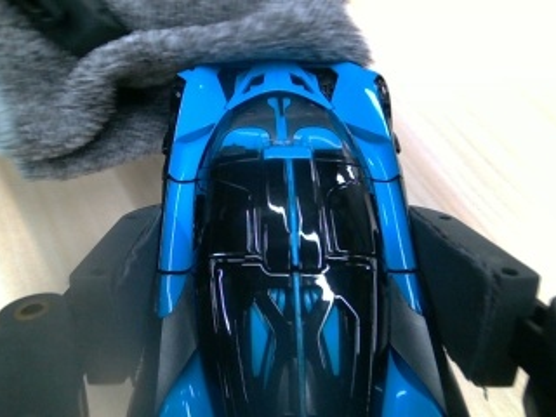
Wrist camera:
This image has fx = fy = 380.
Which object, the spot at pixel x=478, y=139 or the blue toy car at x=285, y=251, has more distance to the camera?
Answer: the spot at pixel x=478, y=139
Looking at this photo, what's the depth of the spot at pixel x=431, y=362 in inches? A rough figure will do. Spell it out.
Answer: three inches
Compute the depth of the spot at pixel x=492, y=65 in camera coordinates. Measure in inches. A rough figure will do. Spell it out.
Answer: nine inches
